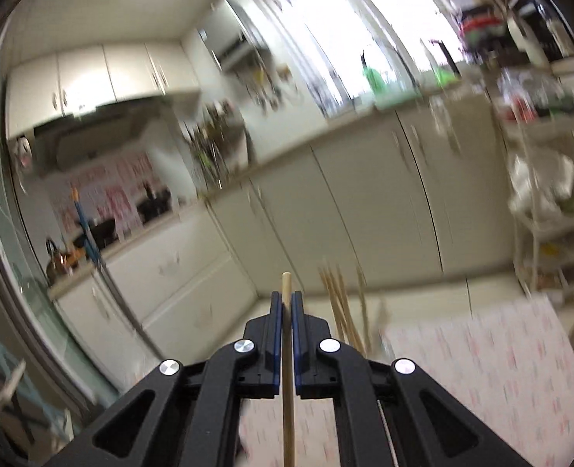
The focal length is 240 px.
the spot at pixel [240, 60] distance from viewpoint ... 1282 mm
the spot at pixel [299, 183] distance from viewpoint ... 1036 mm
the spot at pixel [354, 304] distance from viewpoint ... 1111 mm
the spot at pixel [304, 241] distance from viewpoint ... 1170 mm
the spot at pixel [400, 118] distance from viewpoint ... 699 mm
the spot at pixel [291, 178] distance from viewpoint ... 1042 mm
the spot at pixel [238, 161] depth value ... 1679 mm
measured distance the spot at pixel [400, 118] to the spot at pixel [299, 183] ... 514 mm
